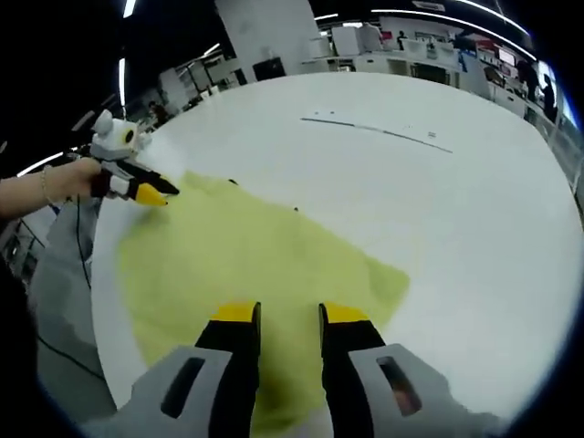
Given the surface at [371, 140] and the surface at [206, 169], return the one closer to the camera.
surface at [371, 140]
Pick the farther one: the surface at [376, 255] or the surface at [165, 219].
surface at [165, 219]
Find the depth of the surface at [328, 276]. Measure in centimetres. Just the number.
13.7
